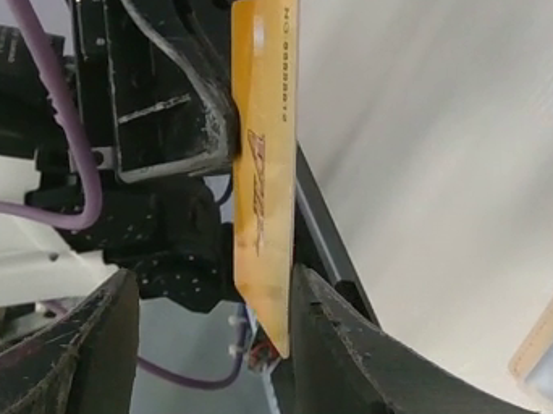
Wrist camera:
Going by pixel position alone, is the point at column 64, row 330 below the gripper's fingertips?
yes

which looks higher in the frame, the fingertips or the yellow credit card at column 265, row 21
the yellow credit card at column 265, row 21

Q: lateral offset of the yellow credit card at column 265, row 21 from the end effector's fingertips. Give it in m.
0.012 m to the right

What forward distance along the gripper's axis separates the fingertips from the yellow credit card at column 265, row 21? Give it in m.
0.049 m

